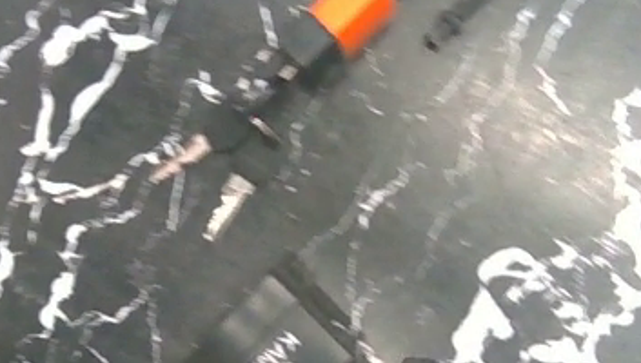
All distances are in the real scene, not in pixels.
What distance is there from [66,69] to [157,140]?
0.055 m

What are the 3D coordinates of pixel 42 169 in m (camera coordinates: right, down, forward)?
(-0.130, -0.006, 0.355)

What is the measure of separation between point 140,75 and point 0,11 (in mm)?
78

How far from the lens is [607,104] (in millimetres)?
319

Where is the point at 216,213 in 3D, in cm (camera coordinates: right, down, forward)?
(-4.6, 1.4, 34.1)

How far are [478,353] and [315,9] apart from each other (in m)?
0.148

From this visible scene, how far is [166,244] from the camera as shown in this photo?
1.132 ft

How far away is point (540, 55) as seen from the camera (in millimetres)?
323

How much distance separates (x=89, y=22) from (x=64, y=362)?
15.7 cm

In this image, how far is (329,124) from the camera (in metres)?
0.334

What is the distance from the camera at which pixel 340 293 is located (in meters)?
0.333

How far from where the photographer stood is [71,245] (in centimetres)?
35.2

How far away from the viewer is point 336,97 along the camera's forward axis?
1.097 feet

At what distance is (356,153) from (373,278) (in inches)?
2.04

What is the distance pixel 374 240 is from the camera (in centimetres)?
33.1

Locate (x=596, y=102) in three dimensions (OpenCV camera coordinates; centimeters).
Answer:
(10.0, -2.8, 31.9)

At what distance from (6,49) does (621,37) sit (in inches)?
10.17

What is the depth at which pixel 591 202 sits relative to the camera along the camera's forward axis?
1.045 feet
